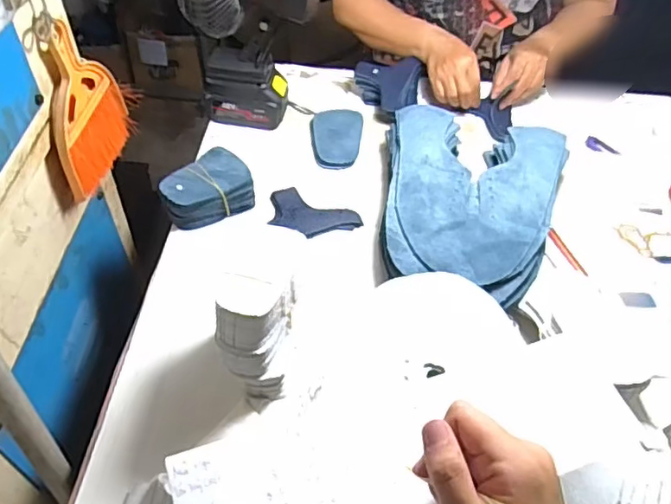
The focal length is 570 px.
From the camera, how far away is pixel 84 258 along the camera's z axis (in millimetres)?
782

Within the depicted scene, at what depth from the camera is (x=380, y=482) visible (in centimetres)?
38.3

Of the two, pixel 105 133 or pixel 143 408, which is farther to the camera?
pixel 105 133

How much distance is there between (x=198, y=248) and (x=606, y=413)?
466 millimetres

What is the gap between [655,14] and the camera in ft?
6.35

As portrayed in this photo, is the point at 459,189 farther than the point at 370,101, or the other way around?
the point at 370,101

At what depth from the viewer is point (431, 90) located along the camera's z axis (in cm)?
88.9

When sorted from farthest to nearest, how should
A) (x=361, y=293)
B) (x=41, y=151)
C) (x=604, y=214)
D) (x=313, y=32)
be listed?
(x=313, y=32) → (x=604, y=214) → (x=41, y=151) → (x=361, y=293)

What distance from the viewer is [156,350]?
0.60 m

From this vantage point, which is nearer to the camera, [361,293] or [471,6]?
[361,293]

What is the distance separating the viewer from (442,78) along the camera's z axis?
0.87 meters

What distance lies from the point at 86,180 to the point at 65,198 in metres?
0.04

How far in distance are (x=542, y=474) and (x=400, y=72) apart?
701 mm

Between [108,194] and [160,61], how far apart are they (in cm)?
151.2

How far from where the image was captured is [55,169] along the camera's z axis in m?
0.67

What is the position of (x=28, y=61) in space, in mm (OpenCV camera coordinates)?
(-322, -199, 586)

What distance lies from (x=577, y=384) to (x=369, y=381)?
0.18 metres

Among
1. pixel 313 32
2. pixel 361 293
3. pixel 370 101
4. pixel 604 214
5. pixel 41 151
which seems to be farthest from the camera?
pixel 313 32

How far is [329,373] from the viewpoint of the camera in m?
0.57

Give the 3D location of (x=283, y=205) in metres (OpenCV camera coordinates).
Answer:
(-0.069, -0.061, 0.748)

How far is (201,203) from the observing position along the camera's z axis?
2.255ft

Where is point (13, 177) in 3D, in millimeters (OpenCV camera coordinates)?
(-329, -76, 572)

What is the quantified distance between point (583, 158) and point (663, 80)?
143.7 centimetres
